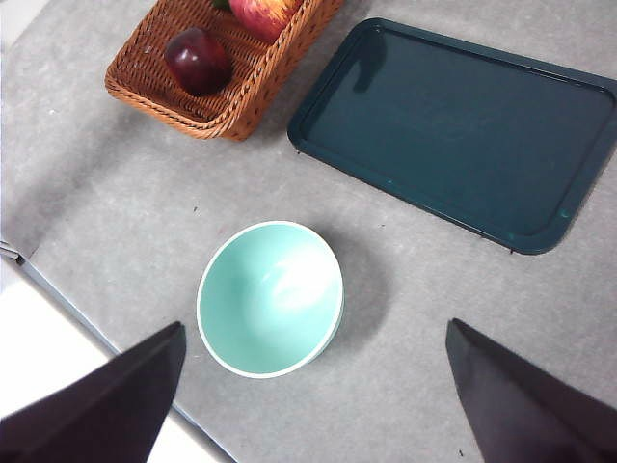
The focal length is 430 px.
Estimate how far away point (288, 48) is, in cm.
41.5
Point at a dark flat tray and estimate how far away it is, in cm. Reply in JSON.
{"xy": [453, 130], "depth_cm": 38.6}
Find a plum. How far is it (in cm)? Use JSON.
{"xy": [198, 58], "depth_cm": 44.7}
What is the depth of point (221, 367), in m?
0.380
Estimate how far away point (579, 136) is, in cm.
34.9
